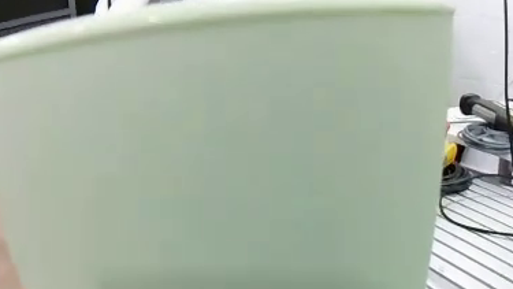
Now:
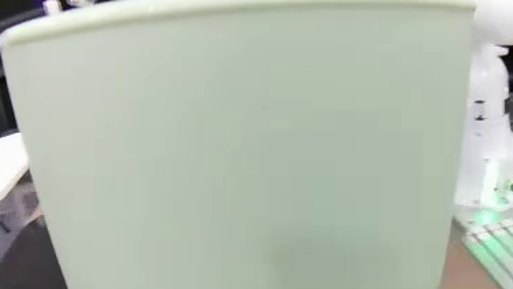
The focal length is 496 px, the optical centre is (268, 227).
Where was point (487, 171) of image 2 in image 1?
hidden
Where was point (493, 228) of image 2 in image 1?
hidden
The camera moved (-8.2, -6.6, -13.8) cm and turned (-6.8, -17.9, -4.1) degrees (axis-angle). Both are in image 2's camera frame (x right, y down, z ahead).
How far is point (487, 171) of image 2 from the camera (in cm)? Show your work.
Match in image 1: hidden, so can't triangulate
Depth by eye ~ 77.6 cm
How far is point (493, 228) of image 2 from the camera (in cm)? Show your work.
Match in image 1: hidden, so can't triangulate
Depth by eye ~ 75.9 cm
